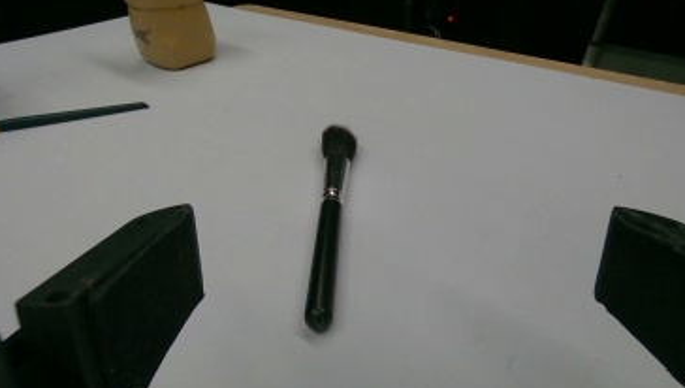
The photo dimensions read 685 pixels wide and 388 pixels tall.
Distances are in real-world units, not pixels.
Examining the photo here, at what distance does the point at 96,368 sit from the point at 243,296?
0.404 feet

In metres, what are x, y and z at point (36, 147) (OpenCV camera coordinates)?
(-0.216, -0.033, 0.299)

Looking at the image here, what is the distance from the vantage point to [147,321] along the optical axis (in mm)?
70

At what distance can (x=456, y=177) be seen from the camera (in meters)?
0.248

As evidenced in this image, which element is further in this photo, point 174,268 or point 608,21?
point 608,21

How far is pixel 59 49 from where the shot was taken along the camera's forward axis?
481 millimetres

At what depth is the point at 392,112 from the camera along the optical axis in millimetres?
326

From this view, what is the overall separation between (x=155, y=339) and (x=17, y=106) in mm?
386

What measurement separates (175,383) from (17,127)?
11.11 inches

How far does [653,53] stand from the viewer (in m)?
1.329

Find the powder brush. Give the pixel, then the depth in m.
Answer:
[328, 228], 0.197 m

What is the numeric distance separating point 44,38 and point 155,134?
34.3 centimetres

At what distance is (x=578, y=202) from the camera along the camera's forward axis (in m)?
0.224

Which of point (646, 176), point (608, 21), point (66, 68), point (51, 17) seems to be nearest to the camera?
point (646, 176)

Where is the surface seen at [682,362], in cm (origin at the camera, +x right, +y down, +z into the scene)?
(6.0, 3.0, 6.8)

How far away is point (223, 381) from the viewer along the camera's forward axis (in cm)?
14.9

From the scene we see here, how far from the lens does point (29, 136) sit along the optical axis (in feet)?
1.027

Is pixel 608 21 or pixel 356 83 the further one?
pixel 608 21
